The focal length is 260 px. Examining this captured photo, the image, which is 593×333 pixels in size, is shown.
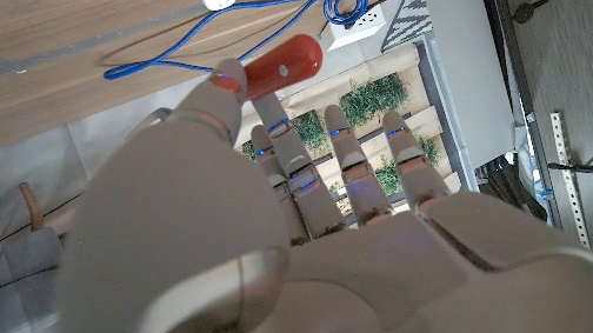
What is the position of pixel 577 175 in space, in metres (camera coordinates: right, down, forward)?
(1.684, 0.051, 1.563)

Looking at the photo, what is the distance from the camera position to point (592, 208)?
155.3 centimetres

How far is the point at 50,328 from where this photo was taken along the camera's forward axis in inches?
21.97

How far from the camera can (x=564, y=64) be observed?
1452mm

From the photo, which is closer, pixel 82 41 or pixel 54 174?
pixel 82 41

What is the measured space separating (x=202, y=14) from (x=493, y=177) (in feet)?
7.53

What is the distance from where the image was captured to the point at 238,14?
424 millimetres

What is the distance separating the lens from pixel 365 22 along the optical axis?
0.64 metres

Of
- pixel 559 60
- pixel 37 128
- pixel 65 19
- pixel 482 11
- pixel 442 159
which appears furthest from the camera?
pixel 482 11

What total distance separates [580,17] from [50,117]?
2.17 metres

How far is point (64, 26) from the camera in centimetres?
29.7

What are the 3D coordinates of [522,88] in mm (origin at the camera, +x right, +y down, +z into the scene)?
(1472, -464, 1687)

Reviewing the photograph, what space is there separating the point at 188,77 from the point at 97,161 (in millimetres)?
270

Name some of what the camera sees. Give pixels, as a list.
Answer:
- cable (282, 26)

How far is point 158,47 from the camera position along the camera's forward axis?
424 millimetres

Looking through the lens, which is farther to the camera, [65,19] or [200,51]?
[200,51]

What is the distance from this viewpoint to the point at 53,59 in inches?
13.55

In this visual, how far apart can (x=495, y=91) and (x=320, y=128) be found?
5.631ft
